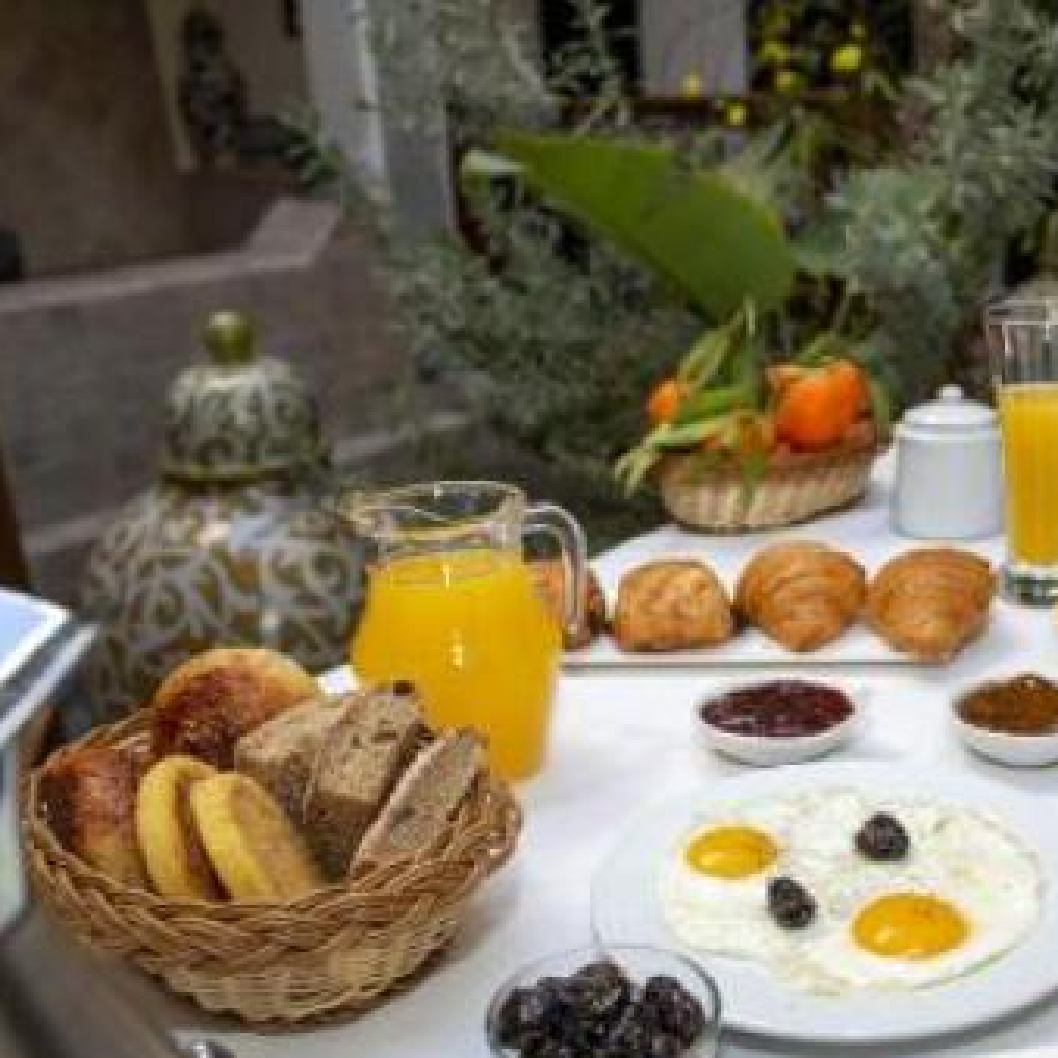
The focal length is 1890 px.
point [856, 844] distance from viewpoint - 74 cm
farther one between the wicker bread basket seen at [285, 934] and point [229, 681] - Point [229, 681]
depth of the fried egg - 71 cm
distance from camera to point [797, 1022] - 63 cm
